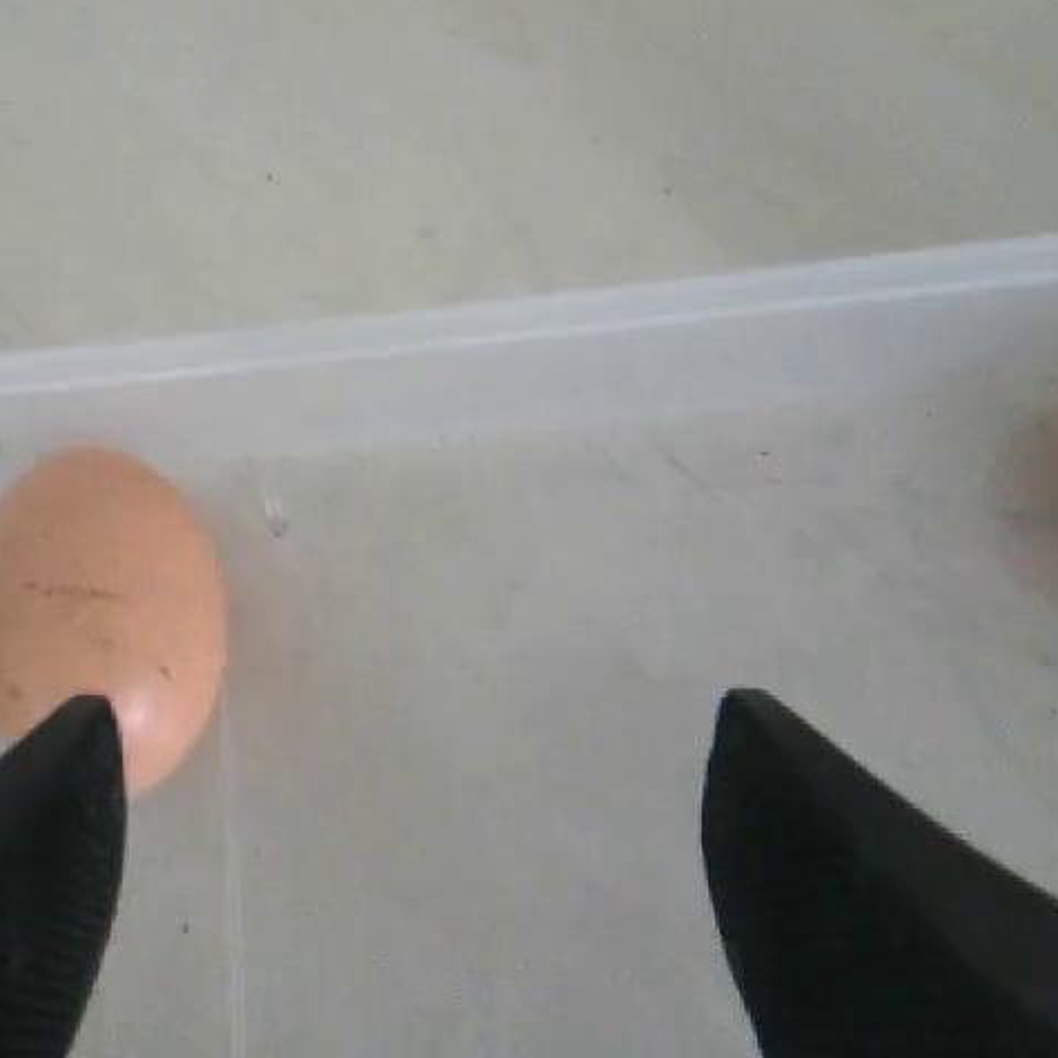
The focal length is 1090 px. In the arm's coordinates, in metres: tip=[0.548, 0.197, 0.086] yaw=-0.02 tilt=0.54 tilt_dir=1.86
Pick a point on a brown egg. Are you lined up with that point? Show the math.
Brown egg: pixel (96, 584)
Where the gripper would land: (489, 721)
Error right in the picture: about -0.057 m
Error up in the picture: about 0.022 m
Picture right, in the arm's axes = (cos(yaw), sin(yaw)) = (cos(-0.02), sin(-0.02)) = (1.000, -0.020)
Picture up, in the arm's axes = (-sin(yaw), cos(yaw)) = (0.020, 1.000)
Move = error right * picture right + error up * picture up = -0.057 * (1.000, -0.020) + 0.022 * (0.020, 1.000) = (-0.057, 0.023) m
Target = tip + move = (0.548, 0.197) + (-0.057, 0.023) = (0.491, 0.220) m
Distance to move = sqrt((-0.057)^2 + 0.023^2) = 0.061 m
Lined up (within 0.02 m)? 0.061 >= 0.02, so no
